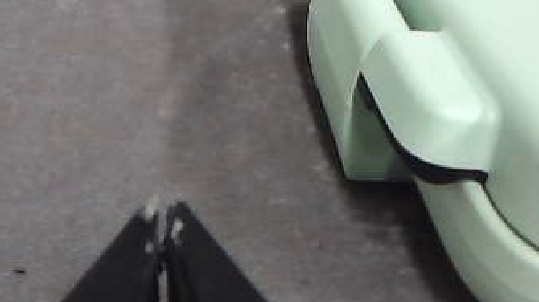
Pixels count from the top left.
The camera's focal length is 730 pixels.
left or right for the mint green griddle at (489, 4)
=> Right
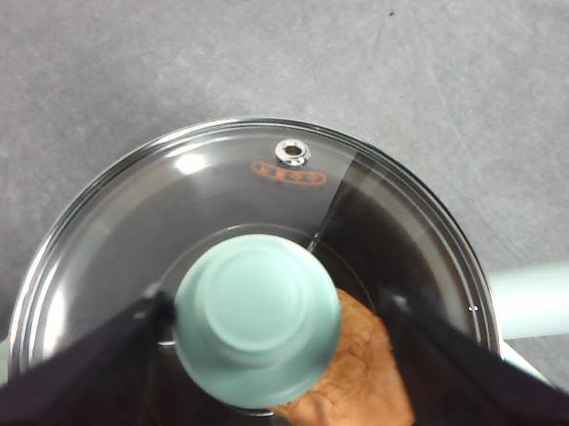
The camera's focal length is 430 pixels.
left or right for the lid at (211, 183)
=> Left
